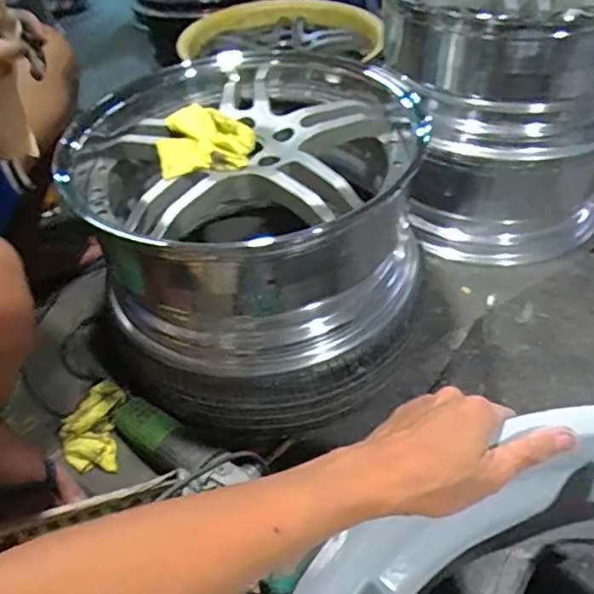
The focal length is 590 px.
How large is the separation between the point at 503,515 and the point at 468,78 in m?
0.805

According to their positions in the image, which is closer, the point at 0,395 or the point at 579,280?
the point at 0,395

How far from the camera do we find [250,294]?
0.719m

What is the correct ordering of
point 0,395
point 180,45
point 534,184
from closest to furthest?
point 0,395
point 534,184
point 180,45

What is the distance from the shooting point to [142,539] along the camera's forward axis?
27.4 cm

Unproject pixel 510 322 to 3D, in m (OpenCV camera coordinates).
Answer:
(0.373, 0.045, 1.036)

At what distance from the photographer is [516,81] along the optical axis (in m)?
1.000

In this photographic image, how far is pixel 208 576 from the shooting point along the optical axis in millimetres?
284

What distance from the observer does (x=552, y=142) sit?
1.059 m

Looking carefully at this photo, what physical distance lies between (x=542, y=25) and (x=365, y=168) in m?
0.347

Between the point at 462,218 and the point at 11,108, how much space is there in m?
0.834

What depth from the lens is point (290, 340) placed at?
31.33 inches

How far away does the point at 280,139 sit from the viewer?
84.8cm

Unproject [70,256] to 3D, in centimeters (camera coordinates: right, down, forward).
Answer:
(-45.1, -8.0, 117.5)

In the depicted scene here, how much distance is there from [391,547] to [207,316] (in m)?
0.487

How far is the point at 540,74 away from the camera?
97.7 centimetres

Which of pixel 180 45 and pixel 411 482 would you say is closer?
pixel 411 482

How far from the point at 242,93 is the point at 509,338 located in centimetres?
61.3

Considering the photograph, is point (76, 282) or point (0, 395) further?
point (76, 282)

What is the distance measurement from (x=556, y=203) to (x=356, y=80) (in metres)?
0.538

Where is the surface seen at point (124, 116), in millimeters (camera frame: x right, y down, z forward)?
(-269, -282, 924)

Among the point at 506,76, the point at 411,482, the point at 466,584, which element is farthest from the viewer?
the point at 506,76

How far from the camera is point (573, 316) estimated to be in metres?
1.036
